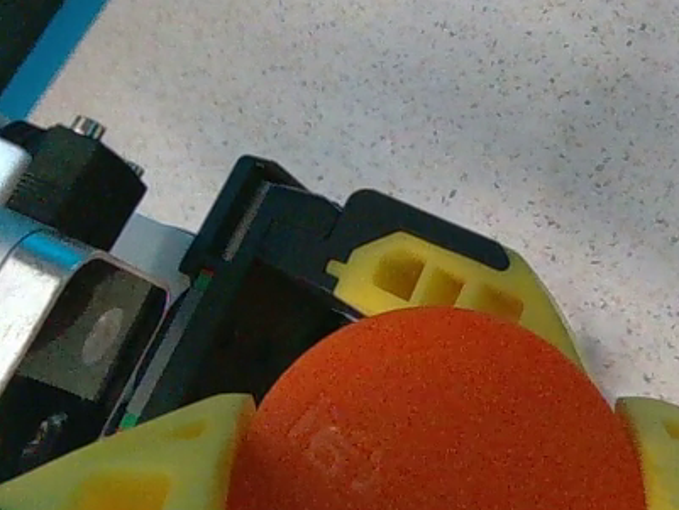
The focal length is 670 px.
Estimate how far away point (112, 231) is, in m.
0.121
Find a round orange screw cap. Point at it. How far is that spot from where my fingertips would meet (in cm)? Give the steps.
Where the fingertips would meet: at (439, 436), depth ≈ 9.3 cm
Round orange screw cap: at (432, 449), depth ≈ 7.4 cm
Forward = object depth − fingertip depth = 7.4 − 9.3 = -1.9 cm
Right of the fingertips ≈ -0.1 cm
Down from the fingertips ≈ -0.5 cm
Straight-line distance = √(forward² + right² + down²) = √((-1.9)² + (-0.1)² + (-0.5)²) = 2.0 cm
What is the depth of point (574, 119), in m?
0.370
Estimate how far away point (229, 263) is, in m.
0.154
